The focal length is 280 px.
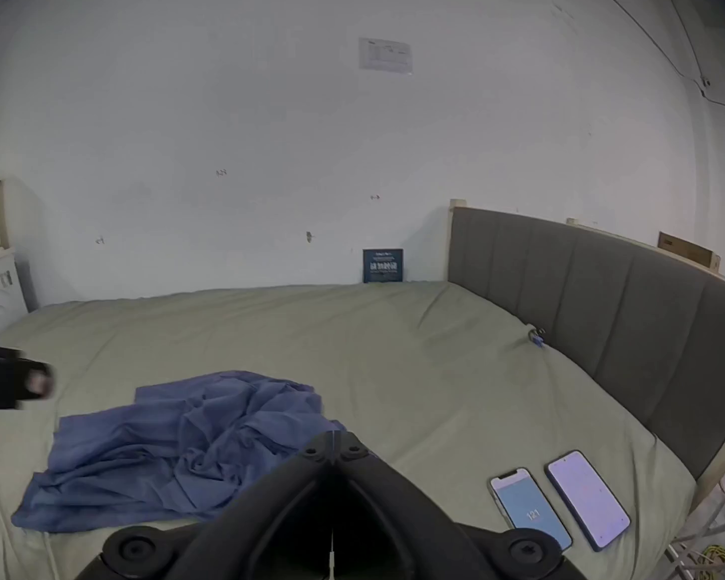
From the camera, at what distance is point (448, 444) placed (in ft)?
1.208

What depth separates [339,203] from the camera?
1.106 m

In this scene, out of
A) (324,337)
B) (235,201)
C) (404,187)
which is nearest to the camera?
(324,337)

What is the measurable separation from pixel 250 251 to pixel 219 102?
63.6 centimetres

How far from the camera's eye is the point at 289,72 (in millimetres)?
897

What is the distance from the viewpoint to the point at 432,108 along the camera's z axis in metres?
1.051

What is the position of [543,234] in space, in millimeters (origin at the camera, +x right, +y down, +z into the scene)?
(459, -147, 627)

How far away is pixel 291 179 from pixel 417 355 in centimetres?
82.7

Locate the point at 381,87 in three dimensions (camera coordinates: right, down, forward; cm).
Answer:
(9.7, -83.1, 98.9)

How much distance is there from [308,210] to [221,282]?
469 millimetres

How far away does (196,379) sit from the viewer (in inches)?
17.85

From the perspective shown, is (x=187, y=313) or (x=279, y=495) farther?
(x=187, y=313)

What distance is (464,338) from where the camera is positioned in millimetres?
642

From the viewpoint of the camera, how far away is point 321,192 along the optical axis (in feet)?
3.537

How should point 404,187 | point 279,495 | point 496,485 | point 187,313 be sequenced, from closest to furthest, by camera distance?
point 279,495 < point 496,485 < point 187,313 < point 404,187

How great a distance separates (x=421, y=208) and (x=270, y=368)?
93.1 cm

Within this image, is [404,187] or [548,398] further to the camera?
[404,187]

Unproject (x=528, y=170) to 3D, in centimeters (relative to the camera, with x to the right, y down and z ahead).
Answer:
(84.6, -61.1, 121.6)

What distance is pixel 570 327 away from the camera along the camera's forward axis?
0.535 metres

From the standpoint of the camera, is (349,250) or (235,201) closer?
(235,201)

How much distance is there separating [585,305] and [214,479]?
734 millimetres

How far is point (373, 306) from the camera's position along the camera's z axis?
857 mm

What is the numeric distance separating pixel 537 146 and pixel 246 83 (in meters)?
1.379
